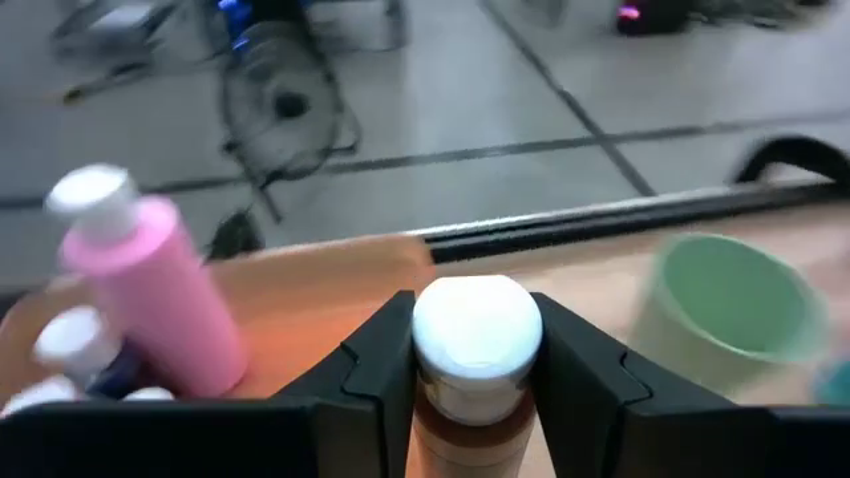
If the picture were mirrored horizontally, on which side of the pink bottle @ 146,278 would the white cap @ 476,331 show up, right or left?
left
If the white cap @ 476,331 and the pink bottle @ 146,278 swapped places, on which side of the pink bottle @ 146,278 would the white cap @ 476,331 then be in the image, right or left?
left
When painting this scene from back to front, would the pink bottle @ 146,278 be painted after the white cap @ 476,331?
no
